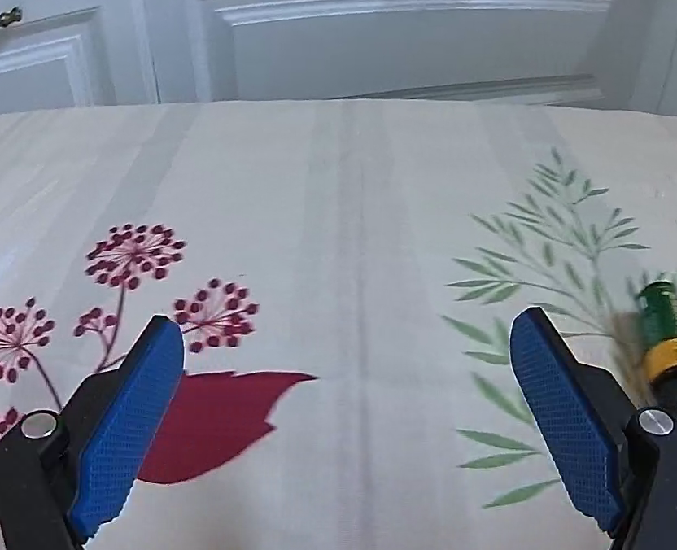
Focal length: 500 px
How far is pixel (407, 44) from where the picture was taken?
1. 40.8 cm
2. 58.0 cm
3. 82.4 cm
2
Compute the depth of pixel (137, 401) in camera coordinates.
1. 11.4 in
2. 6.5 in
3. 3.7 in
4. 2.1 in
3
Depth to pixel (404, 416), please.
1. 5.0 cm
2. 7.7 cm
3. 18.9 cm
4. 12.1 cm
3
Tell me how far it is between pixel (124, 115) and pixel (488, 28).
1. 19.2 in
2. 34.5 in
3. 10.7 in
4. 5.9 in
1
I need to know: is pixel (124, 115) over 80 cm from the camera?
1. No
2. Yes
1
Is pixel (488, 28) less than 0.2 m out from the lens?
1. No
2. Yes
1
